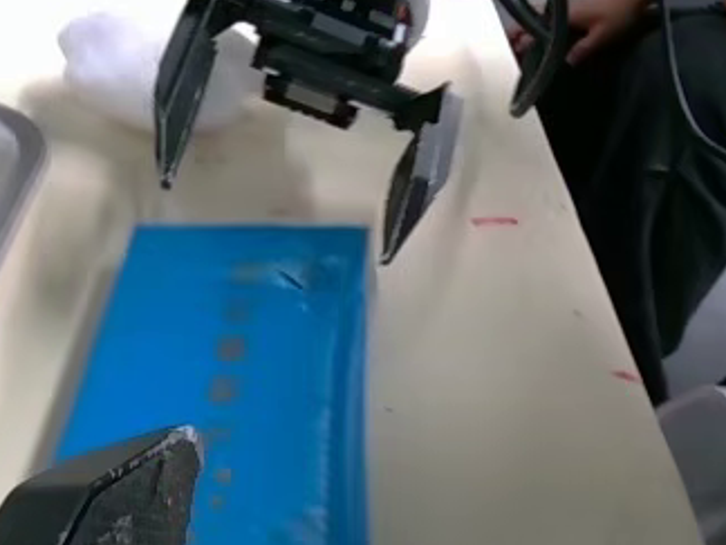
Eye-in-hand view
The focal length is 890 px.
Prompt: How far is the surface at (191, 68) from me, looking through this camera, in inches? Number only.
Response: 12.2

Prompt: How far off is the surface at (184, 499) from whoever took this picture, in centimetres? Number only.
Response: 9.6

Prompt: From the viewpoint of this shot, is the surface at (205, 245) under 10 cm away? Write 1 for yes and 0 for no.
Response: 0

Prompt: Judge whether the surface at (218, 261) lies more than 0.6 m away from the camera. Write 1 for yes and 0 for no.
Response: 0

